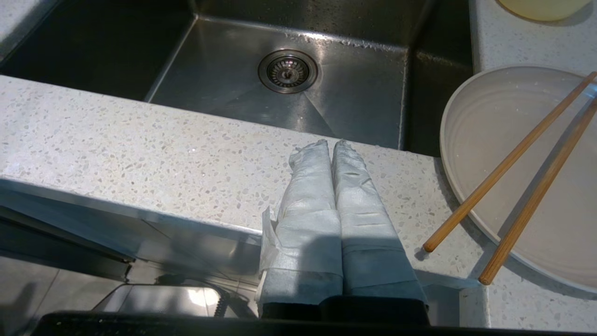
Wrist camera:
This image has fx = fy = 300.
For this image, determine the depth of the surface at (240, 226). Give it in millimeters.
213 mm

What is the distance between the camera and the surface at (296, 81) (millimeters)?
608 mm

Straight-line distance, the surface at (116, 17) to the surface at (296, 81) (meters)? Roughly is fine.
0.32 m

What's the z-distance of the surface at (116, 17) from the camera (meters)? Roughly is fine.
0.46 m

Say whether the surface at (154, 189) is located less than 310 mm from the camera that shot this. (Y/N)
Y

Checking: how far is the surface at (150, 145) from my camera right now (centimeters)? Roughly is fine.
25 cm

